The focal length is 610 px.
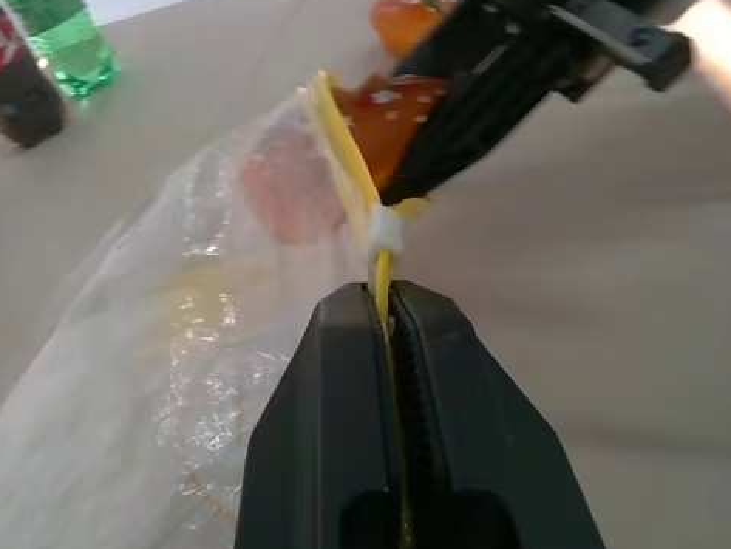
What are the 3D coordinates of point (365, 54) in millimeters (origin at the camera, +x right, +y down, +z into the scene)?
(0, -147, 406)

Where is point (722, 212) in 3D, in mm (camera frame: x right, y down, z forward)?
(118, -21, 209)

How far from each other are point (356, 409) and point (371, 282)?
3.3 cm

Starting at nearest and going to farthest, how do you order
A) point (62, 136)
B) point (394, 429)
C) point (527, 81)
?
point (394, 429) → point (527, 81) → point (62, 136)

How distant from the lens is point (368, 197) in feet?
0.39

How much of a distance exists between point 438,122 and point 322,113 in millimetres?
41

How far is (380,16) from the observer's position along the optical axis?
0.36m

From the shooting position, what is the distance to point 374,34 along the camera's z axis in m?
0.42

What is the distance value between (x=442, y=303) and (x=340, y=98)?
0.11 metres

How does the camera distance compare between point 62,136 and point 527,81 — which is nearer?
point 527,81

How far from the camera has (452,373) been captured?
0.235 feet

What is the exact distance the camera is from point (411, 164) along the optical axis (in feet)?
0.60

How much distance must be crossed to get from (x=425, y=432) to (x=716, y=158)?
0.21 metres

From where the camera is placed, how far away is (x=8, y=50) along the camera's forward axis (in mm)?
450

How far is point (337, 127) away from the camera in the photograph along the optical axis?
0.15 meters

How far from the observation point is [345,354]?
0.07m

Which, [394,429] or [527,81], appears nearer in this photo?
[394,429]

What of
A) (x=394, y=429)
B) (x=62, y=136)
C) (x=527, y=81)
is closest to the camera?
(x=394, y=429)

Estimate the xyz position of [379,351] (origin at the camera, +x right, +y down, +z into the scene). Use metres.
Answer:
(0.002, 0.009, 0.076)

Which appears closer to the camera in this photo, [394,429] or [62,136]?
[394,429]

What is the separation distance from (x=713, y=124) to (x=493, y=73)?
117mm

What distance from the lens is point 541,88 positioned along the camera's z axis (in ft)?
0.60
